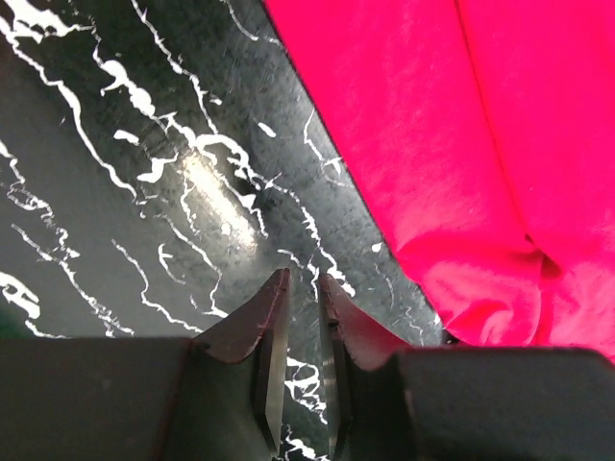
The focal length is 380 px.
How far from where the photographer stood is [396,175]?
204 mm

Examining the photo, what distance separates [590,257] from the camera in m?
0.241

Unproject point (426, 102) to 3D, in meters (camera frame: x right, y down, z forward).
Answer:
(0.060, -0.067, 0.190)

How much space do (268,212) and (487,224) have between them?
13.0 centimetres

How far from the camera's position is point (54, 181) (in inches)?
7.33

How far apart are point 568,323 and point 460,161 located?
0.154 meters

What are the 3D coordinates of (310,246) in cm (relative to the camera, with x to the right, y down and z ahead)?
(0.1, 0.7, 22.2)

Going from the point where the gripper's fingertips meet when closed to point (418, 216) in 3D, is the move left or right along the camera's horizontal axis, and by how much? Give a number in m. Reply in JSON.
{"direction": "right", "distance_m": 0.065}

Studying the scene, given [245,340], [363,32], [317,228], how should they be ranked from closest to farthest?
[245,340] < [363,32] < [317,228]

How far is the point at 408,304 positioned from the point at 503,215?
8.1 cm

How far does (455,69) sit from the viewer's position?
0.606 feet

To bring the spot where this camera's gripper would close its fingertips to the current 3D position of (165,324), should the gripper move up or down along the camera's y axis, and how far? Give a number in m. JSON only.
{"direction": "down", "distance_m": 0.036}

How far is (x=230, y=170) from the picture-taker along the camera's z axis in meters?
0.197

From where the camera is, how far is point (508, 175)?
20.8 cm

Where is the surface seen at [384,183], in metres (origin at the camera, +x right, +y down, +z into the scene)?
(0.042, -0.028, 0.206)

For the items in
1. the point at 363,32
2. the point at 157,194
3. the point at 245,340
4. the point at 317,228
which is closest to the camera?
the point at 245,340

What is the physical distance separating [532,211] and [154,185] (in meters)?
0.213

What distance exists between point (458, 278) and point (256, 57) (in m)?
0.170

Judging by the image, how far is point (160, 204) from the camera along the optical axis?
199 millimetres

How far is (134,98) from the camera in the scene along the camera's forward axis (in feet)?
0.579

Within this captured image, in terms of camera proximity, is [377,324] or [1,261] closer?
[377,324]

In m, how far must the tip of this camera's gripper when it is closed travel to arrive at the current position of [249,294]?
0.089

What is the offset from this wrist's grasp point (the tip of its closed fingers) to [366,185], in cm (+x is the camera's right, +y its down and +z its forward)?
(3.4, -4.6, 5.7)

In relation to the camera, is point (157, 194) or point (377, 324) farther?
point (157, 194)

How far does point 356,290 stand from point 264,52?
5.78 inches

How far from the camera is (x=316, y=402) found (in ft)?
0.904

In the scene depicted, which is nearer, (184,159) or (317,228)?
(184,159)
